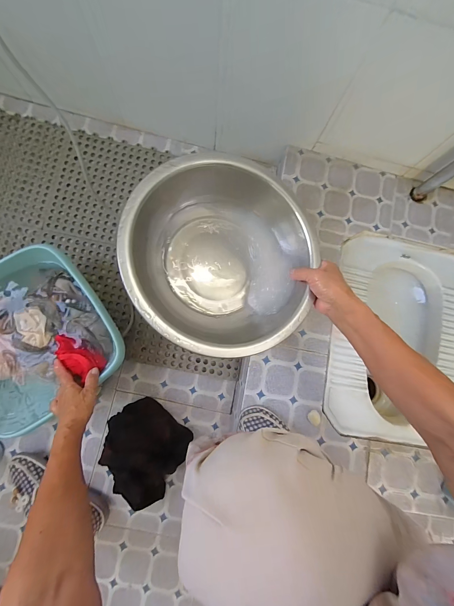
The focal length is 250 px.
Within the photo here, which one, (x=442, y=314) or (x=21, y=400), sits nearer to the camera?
(x=21, y=400)

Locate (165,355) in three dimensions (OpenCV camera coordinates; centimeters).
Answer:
(-15.7, 13.4, 65.4)

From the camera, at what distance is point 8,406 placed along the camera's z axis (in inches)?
20.50

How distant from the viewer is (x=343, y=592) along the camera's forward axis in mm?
184

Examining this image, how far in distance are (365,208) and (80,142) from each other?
78.6cm

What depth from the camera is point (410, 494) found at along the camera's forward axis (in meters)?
0.56

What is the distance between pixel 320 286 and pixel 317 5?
51.9 cm

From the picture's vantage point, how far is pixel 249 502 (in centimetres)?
18.1

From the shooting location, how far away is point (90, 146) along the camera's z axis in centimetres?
70.2

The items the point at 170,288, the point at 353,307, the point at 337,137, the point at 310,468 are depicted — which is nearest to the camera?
the point at 310,468

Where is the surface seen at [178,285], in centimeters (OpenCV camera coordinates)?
(-9.0, -3.2, 46.7)

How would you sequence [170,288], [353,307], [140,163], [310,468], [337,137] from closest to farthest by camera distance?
[310,468] → [353,307] → [170,288] → [337,137] → [140,163]

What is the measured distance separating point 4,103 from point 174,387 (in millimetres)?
902

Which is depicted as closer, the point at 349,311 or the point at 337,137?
the point at 349,311

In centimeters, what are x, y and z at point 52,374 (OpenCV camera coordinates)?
(-36.3, 14.8, 52.9)

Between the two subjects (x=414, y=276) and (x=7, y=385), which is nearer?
(x=7, y=385)

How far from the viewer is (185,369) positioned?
0.65 metres

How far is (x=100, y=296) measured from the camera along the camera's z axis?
65.7cm

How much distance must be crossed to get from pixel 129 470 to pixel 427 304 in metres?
0.82

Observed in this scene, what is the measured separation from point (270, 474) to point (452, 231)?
2.701ft

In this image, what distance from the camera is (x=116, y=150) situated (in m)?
0.71

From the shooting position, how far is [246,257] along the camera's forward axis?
50.4 centimetres

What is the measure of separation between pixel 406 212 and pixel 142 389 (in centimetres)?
82.2
